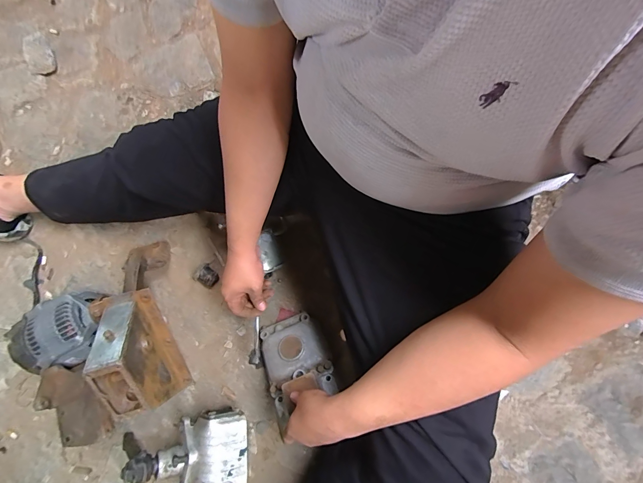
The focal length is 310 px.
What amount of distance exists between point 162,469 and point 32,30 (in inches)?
44.18

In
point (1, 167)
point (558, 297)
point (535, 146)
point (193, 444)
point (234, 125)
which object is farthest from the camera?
point (1, 167)

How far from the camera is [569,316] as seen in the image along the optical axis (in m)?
0.251

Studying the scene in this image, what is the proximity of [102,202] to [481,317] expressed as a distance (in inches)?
26.55

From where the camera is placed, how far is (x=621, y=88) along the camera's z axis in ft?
0.503

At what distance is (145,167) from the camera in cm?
56.1

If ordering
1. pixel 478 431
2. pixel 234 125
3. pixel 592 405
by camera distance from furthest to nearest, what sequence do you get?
pixel 592 405 → pixel 234 125 → pixel 478 431

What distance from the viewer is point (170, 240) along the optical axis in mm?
741

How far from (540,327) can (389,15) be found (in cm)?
27.5

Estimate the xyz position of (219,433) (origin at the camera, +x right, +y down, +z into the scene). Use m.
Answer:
(-0.173, 0.327, 0.536)

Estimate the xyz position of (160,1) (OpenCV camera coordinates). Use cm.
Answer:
(-44.5, -66.5, 87.3)

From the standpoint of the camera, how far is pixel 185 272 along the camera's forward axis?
2.398 feet

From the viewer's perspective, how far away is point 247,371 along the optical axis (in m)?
0.662

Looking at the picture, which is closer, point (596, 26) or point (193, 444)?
point (596, 26)

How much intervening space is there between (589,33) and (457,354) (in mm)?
279

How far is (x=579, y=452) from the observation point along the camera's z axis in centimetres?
58.4

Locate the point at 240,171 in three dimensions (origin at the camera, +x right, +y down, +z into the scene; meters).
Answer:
(-0.124, -0.106, 0.478)

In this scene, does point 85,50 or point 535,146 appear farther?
point 85,50

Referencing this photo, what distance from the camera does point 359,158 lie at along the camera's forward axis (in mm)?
337

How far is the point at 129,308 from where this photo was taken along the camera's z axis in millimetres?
535

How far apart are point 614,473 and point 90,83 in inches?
57.77

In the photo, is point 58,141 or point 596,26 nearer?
point 596,26

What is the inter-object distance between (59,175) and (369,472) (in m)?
0.782
